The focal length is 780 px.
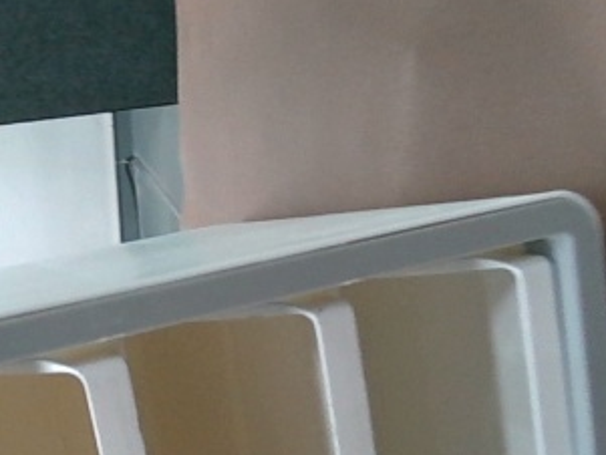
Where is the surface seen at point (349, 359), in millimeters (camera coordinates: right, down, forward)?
(13, 38, 224)

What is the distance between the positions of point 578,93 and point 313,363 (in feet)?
0.391

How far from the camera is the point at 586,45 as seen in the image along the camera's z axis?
25.9 cm

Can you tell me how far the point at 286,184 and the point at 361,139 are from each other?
0.315 ft

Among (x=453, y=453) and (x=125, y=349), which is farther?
(x=453, y=453)

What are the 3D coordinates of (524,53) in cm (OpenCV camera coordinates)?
(7.3, -5.7, 28.3)

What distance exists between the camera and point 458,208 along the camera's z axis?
246 millimetres

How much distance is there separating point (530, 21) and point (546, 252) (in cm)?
8.1

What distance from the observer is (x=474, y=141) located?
314mm

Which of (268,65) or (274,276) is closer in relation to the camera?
(274,276)

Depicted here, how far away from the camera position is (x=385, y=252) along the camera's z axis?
21.9 centimetres

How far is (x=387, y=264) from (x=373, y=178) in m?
0.170

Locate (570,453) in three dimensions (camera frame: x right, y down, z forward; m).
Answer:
(0.083, 0.072, 0.253)

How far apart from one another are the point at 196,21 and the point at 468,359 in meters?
0.399

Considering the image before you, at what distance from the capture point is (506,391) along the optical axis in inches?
10.58

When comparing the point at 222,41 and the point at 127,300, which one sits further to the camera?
the point at 222,41

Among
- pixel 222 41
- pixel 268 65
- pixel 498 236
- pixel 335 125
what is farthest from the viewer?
pixel 222 41

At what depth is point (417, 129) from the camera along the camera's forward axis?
13.65 inches

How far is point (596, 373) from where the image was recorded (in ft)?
0.820

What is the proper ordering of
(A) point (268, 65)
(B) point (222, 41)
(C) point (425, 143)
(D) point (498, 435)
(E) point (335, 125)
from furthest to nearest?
1. (B) point (222, 41)
2. (A) point (268, 65)
3. (E) point (335, 125)
4. (C) point (425, 143)
5. (D) point (498, 435)

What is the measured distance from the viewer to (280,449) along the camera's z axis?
254 millimetres

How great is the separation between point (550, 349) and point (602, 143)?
6.4 centimetres

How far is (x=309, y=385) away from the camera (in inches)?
9.38
